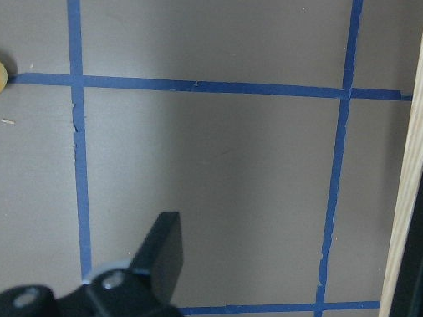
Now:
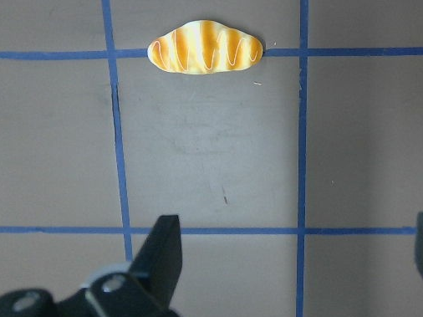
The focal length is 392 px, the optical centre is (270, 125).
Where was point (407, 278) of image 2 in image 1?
out of view
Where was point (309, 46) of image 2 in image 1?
[85, 72]
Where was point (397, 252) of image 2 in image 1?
out of view
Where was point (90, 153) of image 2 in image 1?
out of view
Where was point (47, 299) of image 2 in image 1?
on the gripper
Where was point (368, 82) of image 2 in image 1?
[173, 126]
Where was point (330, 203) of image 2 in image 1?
hidden
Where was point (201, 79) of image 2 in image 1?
out of view
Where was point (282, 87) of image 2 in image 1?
[48, 128]
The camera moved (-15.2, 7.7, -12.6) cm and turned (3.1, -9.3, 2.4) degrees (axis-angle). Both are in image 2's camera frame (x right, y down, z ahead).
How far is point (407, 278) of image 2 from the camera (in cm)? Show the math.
Same point in image 1: out of view, so can't triangulate
Depth by eye ≈ 54.8 cm
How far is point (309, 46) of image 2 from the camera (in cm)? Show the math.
Same point in image 1: (85, 72)
Lens distortion: small
Without the rotation = (85, 72) rotated by (-3.1, 9.3, -2.4) degrees = (157, 102)
Parallax in x = 157 − 309 = -152 px
Pixels from centre = 157 − 270 = -113 px
Depth = (focal length × move right − pixels from centre × move ahead) / parallax = (392 × (-15.2) − (-113) × (-12.6)) / (-152) = (-5958.4 − 1423.8) / (-152) = -7382.2 / (-152) = 48.6 cm
